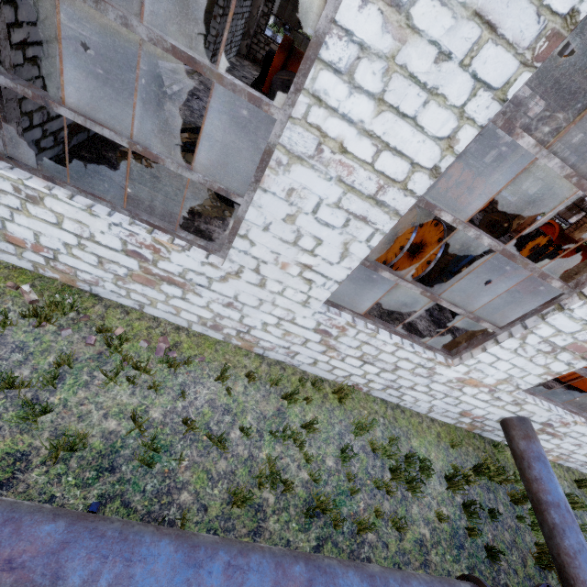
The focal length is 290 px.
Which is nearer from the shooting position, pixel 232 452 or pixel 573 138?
pixel 232 452

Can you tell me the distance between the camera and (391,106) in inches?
104

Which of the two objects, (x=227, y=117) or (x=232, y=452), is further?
(x=227, y=117)

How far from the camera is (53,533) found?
233 cm

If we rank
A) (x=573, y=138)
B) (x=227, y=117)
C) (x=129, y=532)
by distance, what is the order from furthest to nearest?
1. (x=573, y=138)
2. (x=227, y=117)
3. (x=129, y=532)

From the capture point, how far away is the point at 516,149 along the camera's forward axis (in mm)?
19031

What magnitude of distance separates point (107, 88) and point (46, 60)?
78.4 inches

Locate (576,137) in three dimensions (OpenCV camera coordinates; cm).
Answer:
(3356, -1855, 3481)

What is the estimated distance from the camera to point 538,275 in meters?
3.95

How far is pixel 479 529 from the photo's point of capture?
17.5 feet

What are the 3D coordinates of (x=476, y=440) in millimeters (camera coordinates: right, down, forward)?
(4440, 3572, 7121)

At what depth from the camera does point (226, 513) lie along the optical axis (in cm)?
397

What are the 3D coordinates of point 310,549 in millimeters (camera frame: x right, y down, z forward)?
(241, 3640, 4168)

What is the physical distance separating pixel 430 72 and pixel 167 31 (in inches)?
488

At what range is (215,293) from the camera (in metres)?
4.64

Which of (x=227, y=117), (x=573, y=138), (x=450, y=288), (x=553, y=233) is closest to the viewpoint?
(x=450, y=288)

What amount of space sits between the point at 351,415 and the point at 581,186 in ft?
16.1

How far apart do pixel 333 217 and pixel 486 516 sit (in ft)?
22.4

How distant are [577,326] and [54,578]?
21.6 ft

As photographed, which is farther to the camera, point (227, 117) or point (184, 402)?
point (227, 117)

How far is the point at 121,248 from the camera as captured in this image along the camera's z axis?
13.7 ft

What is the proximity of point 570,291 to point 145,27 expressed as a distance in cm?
583

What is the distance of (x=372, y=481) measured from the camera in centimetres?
521
